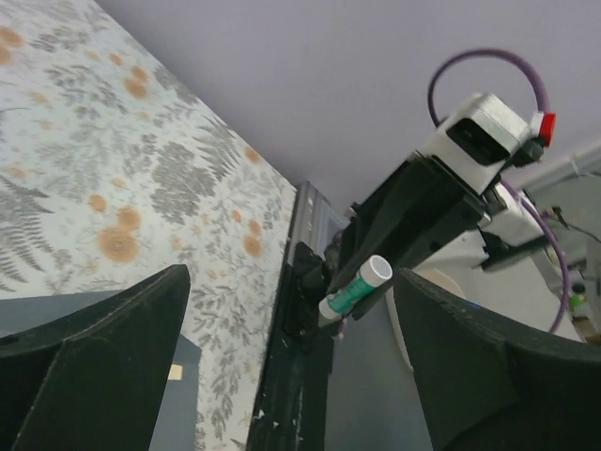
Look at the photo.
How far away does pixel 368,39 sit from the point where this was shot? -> About 618 mm.
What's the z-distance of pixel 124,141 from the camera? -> About 499 mm.
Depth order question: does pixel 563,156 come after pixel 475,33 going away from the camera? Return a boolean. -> True
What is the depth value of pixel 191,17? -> About 628 mm.
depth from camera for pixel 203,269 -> About 494 mm.
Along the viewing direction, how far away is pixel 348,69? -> About 654 mm.
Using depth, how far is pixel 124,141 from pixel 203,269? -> About 205 mm.
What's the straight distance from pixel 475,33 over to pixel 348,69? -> About 210 mm.
